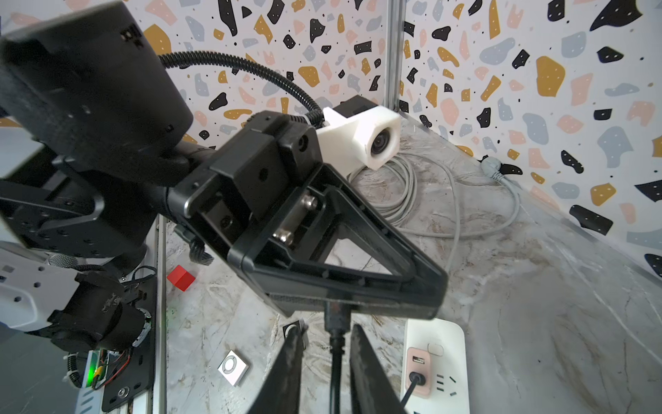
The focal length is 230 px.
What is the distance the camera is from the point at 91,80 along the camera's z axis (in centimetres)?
9.4

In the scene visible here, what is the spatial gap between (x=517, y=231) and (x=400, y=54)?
1.652ft

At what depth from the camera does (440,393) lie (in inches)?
10.93

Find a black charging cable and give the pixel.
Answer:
[337, 361]

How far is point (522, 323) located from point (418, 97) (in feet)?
1.785

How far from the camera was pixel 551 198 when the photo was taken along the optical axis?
449 mm

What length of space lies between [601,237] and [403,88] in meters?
0.533

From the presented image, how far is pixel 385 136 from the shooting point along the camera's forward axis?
0.153 m

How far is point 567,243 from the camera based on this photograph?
1.283 feet

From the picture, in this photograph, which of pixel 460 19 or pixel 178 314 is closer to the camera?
pixel 178 314

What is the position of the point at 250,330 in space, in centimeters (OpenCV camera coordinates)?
(-12.6, 19.4, 38.6)

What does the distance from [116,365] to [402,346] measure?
45.1 cm

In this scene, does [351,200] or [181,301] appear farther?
[181,301]

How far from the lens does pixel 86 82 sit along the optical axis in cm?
9.4

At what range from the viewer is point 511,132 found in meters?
0.468

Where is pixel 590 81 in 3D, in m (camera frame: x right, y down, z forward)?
(0.388, -0.170, 0.340)

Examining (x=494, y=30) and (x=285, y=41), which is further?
(x=285, y=41)

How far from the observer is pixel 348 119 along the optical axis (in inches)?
5.92
